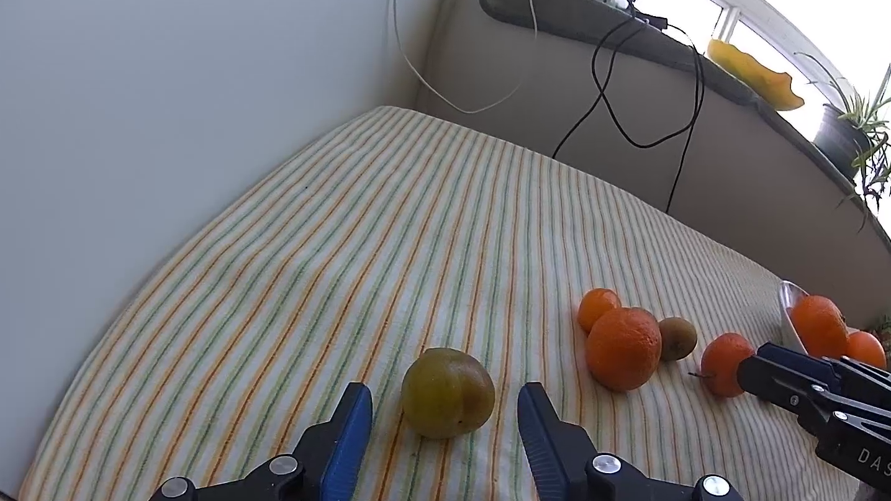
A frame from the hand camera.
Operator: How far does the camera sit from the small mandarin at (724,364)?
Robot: Approx. 169mm
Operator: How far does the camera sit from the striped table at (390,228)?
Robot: Approx. 211mm
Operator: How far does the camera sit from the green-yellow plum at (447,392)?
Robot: Approx. 117mm
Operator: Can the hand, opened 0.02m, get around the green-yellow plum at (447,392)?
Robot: No
